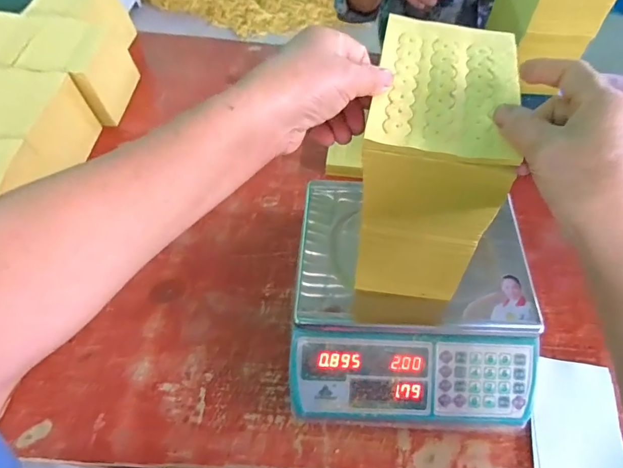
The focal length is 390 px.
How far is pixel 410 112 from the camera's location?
310 millimetres

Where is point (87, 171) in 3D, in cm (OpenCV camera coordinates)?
(-12.2, -3.3, 23.5)

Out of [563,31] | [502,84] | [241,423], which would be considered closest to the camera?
[502,84]

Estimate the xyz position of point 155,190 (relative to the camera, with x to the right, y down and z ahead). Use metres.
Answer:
(-0.087, -0.024, 0.235)

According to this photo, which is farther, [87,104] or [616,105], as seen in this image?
[87,104]

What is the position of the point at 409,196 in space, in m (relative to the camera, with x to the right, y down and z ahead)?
(0.085, -0.032, 0.334)

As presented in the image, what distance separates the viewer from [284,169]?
0.728 m

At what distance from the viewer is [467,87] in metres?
0.322

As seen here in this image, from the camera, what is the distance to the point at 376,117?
0.306 m

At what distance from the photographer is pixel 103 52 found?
778mm

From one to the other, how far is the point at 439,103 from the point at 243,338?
1.296ft

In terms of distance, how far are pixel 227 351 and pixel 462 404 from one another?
1.028 feet

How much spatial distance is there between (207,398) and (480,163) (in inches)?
16.79

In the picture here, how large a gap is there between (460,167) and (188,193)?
7.48 inches

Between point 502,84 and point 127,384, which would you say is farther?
point 127,384

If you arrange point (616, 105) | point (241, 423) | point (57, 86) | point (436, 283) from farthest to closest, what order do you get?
point (57, 86) > point (241, 423) > point (436, 283) > point (616, 105)

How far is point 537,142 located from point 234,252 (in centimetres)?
47.3

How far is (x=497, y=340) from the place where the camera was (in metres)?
0.438

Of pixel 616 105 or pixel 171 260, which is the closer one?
pixel 616 105

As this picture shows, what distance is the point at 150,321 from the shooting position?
1.846 ft

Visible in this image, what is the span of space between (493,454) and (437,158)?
383 mm

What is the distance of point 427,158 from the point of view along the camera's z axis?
0.290m

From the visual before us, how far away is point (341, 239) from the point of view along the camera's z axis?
511mm
